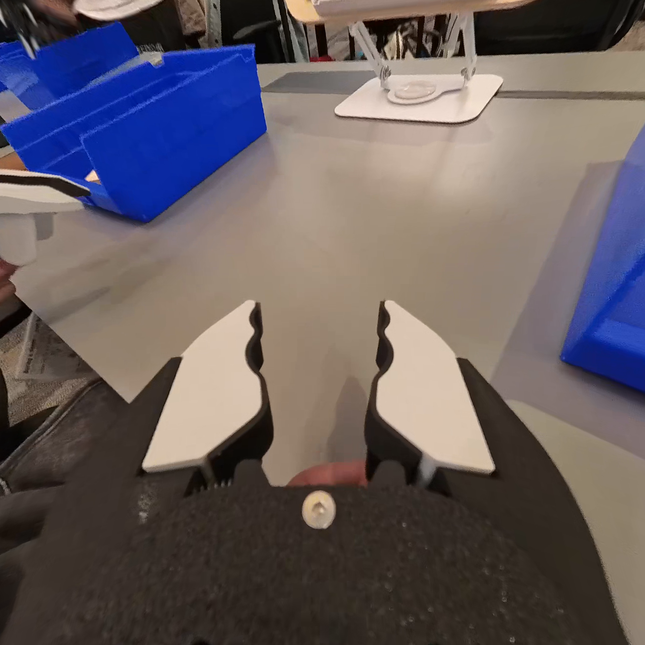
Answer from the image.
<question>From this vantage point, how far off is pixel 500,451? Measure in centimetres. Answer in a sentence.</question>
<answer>Measured from the camera, pixel 500,451 is 6.3 cm away.</answer>
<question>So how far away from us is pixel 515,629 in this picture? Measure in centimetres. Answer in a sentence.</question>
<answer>Pixel 515,629 has a depth from the camera of 3.7 cm.</answer>
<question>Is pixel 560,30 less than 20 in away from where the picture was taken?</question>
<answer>No.</answer>
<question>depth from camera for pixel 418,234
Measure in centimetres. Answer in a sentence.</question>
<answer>In this image, the depth of pixel 418,234 is roughly 25.7 cm.</answer>
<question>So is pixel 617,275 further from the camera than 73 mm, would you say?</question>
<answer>Yes.</answer>
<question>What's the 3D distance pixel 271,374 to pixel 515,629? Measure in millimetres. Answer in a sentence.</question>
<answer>The estimated distance from pixel 515,629 to pixel 271,374 is 173 mm.</answer>
